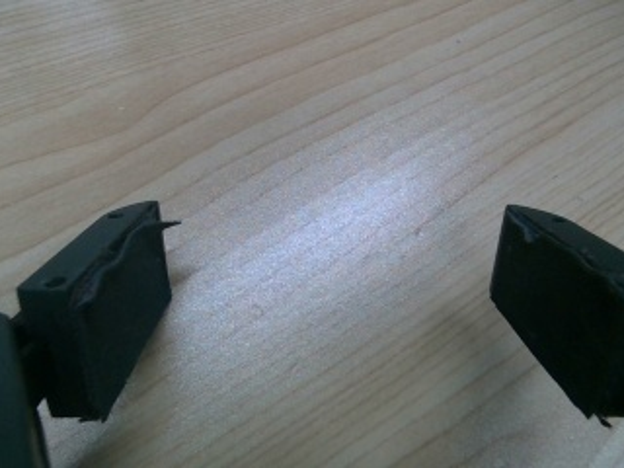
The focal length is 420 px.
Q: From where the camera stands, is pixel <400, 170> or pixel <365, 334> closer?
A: pixel <365, 334>
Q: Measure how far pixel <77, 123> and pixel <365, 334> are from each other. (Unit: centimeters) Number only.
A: 9.9
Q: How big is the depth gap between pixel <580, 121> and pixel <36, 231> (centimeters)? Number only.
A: 4.5
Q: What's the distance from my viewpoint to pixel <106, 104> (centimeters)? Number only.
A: 12.4
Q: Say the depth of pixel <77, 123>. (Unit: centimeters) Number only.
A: 11.9
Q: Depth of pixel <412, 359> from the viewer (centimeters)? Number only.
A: 10.4
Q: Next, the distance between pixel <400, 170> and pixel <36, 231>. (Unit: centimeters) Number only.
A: 10.1
